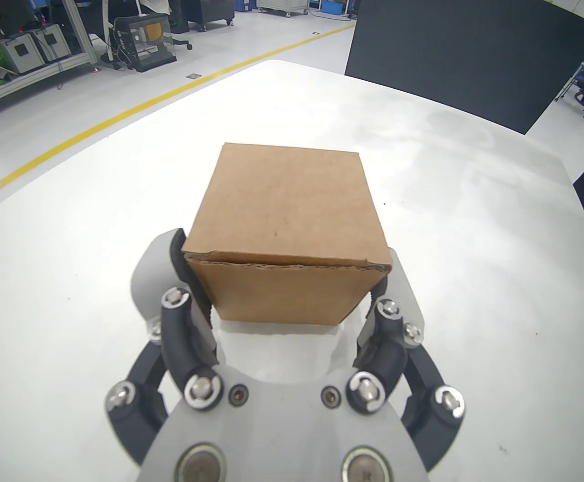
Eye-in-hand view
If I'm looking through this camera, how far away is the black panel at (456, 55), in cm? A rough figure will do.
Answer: approximately 68 cm
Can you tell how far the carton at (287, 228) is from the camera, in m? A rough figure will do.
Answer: approximately 0.10 m
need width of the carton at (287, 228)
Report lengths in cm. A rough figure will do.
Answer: approximately 8 cm
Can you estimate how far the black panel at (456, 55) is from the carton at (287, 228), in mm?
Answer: approximately 1048 mm
